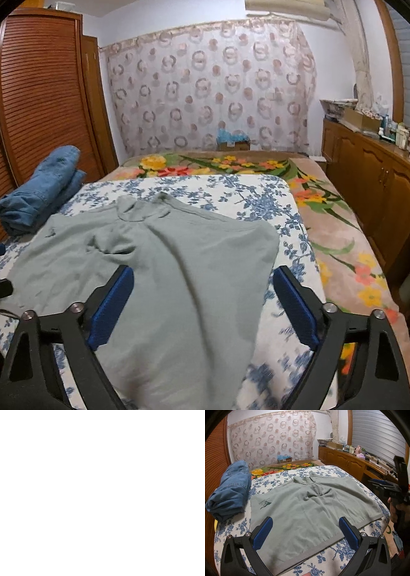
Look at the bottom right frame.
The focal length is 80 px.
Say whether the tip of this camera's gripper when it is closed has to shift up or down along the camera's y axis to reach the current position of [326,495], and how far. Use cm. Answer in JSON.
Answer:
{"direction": "up", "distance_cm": 3.7}

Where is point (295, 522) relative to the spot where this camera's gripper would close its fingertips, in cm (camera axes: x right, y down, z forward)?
(-2.2, 2.9, 5.4)

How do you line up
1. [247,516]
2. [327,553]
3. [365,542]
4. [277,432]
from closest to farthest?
[365,542] → [327,553] → [247,516] → [277,432]

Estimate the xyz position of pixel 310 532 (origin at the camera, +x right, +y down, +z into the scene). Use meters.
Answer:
(0.011, 0.081, 0.165)

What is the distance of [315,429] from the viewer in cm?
153.4

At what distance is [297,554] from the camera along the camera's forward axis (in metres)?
0.125

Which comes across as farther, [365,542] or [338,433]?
[338,433]

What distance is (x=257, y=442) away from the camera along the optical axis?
1.286m

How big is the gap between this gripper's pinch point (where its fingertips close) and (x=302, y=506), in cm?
9.6

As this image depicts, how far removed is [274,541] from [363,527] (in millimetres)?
236

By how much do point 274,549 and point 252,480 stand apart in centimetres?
37.8

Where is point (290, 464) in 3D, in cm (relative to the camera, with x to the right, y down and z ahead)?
(-26.6, -55.0, 128.7)

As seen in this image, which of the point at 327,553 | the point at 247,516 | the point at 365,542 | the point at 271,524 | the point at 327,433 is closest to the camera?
the point at 365,542

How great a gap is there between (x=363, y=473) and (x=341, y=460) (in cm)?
56.8

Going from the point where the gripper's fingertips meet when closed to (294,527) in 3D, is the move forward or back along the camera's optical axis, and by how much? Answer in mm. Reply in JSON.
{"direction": "forward", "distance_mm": 44}

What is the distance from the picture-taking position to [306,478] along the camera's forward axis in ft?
1.062

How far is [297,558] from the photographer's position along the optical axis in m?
0.117

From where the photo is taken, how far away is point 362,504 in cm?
22.0

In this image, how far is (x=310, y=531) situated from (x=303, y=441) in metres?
2.149

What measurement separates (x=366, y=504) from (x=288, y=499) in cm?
27.7

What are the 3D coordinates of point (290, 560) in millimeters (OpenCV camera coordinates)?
(-29, 124, 113)

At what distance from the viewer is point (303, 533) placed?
0.162 metres

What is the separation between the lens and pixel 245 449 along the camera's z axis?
1.246 m

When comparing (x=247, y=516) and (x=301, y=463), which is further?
(x=301, y=463)

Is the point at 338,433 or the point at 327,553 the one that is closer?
the point at 327,553

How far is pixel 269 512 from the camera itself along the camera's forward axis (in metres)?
0.202

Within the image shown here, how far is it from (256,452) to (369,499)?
7.152 feet
